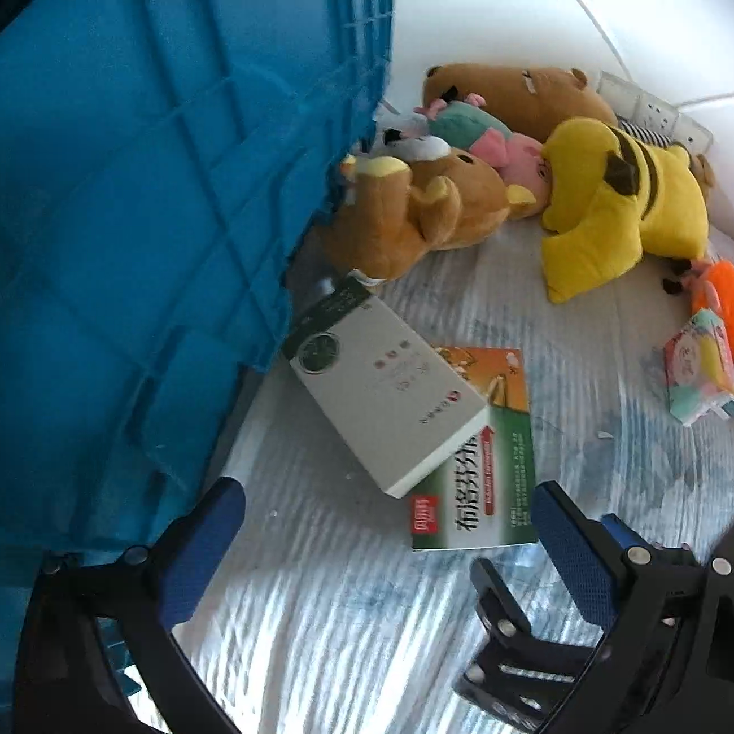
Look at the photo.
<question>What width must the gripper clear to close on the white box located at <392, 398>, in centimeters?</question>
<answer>7.7</answer>
